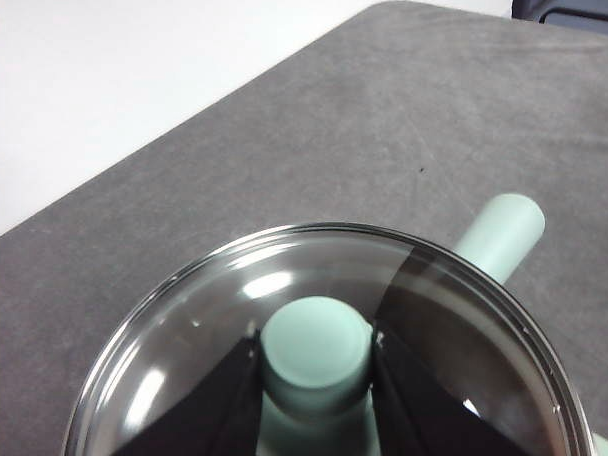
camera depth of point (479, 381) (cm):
17
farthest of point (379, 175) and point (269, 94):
point (269, 94)
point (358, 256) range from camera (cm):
20
